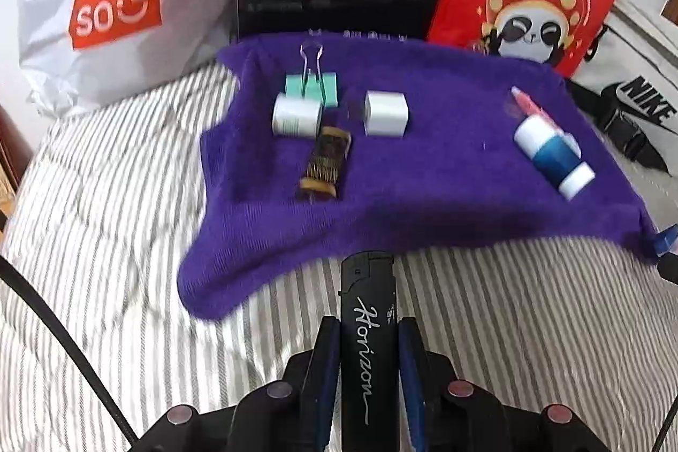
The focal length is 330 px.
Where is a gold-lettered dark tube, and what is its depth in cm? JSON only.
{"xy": [318, 184], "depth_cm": 19.2}
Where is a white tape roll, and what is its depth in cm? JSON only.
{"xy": [294, 116], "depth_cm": 20.9}
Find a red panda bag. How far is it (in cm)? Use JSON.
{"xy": [505, 5], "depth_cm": 26.6}
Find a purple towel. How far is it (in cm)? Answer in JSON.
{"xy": [457, 182], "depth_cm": 23.1}
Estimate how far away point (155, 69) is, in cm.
22.5
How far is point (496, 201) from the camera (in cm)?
18.3
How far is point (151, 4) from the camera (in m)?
0.16
